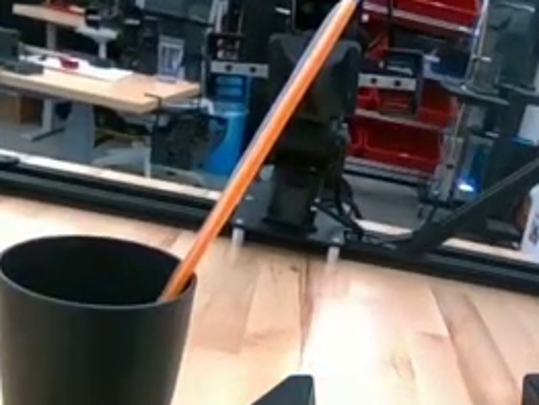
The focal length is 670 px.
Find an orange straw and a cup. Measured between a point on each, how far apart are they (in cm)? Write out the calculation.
Orange straw: pixel (319, 50), depth ≈ 27.3 cm
Cup: pixel (91, 336), depth ≈ 24.4 cm
Offset across the image ≈ 14.2 cm
Depth offset = 27.3 − 24.4 = 2.9 cm
Distance = √(offset across the image² + depth offset²) = √(14.2² + 2.9²) = 14.5 cm
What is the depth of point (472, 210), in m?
0.767
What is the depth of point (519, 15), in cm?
464.2
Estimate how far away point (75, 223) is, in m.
0.695
